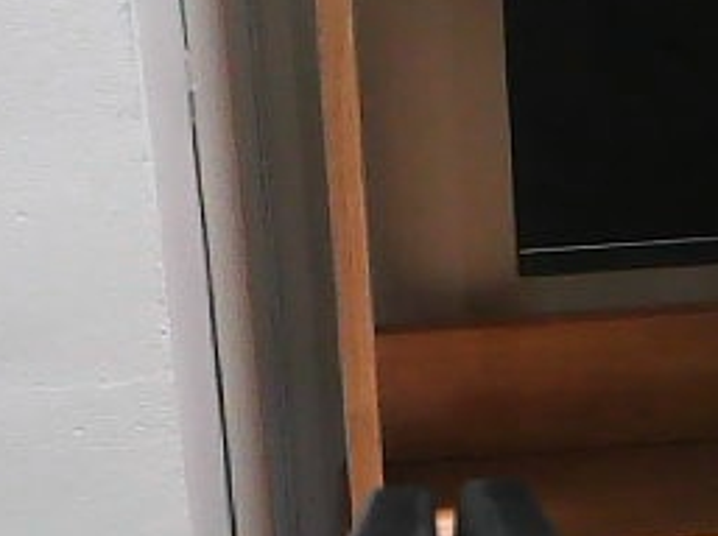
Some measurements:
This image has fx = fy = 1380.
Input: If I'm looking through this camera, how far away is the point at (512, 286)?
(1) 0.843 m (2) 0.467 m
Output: (1)
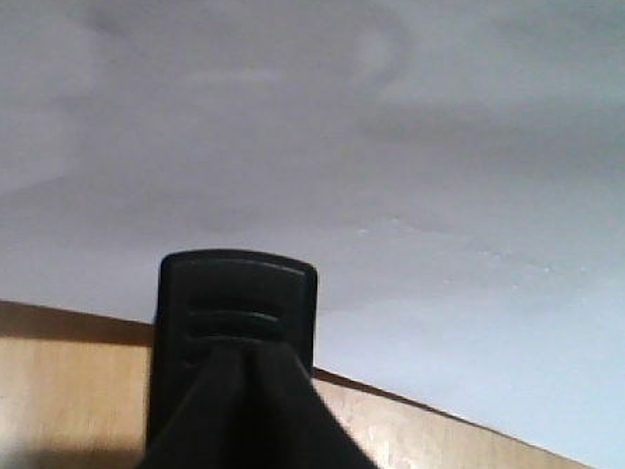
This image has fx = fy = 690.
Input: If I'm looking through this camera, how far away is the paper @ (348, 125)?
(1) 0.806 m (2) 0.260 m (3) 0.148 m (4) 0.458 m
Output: (2)
